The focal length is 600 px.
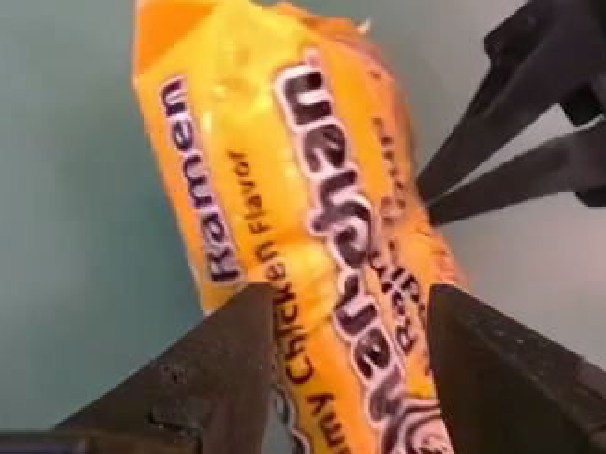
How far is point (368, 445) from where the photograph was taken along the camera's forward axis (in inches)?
4.32

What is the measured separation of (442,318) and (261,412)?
32 mm

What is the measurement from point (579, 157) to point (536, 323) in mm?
142

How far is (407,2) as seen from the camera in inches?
9.64

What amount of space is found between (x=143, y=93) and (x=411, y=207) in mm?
63

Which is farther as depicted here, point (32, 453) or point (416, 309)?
point (416, 309)

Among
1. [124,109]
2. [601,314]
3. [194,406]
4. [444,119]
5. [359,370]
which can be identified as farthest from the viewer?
[601,314]

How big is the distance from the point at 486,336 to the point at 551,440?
1.9 cm

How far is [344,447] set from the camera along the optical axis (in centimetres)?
11.0

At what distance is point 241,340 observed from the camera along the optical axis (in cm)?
8.2

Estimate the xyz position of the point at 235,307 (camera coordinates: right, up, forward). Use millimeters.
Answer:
(-11, -12, 94)

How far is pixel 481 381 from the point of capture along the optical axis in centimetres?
8.2

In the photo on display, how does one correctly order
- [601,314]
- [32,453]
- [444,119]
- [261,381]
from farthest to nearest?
[601,314] > [444,119] > [261,381] > [32,453]

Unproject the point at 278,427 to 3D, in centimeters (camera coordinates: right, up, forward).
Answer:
(-0.7, -5.3, 16.1)

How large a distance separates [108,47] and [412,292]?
0.088 metres

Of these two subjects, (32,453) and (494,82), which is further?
(494,82)

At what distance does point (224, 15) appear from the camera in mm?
107

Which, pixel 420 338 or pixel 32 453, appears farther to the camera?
pixel 420 338

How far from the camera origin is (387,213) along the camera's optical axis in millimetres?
121

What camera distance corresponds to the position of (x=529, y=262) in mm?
302

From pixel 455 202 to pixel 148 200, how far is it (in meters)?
0.095

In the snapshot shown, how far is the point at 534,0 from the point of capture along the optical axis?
0.175 metres

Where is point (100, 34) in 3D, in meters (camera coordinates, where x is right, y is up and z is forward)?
(-0.047, 0.045, 0.136)
